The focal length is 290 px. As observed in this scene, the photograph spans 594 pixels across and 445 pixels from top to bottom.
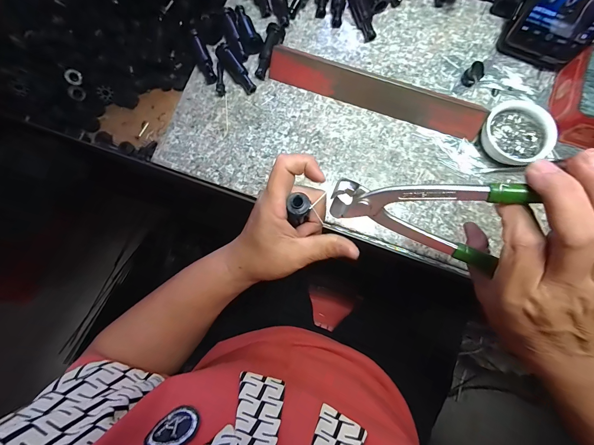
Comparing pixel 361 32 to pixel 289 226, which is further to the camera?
pixel 361 32

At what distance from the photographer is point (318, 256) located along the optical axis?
0.235m

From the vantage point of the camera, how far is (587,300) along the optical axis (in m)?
0.164

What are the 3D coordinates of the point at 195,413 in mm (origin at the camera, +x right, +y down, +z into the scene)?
(-79, 148, 224)

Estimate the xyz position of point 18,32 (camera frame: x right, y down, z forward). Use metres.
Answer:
(-0.346, -0.237, 0.360)

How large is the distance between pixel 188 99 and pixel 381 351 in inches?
18.67

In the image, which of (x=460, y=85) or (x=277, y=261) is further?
(x=460, y=85)

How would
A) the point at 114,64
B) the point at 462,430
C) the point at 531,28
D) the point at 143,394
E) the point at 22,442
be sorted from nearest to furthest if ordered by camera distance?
the point at 22,442 → the point at 143,394 → the point at 531,28 → the point at 114,64 → the point at 462,430

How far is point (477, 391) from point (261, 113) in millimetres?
1145

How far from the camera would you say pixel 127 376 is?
0.871ft

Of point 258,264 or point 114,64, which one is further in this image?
point 114,64

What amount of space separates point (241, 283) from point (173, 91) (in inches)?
11.78

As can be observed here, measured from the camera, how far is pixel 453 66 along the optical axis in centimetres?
36.8

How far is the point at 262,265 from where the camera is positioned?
24.6cm

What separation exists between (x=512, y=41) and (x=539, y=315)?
344 millimetres

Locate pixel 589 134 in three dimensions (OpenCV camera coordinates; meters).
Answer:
(0.323, -0.097, 0.320)

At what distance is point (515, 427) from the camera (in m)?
0.868

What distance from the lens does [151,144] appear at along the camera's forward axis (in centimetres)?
37.8

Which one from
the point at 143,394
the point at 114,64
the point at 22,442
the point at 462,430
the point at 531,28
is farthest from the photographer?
the point at 462,430

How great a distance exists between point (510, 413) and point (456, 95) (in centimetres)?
102.0

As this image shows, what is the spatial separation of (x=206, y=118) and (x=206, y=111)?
1.0 centimetres

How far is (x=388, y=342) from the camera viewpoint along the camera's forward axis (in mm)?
474

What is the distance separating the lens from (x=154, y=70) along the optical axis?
0.388m
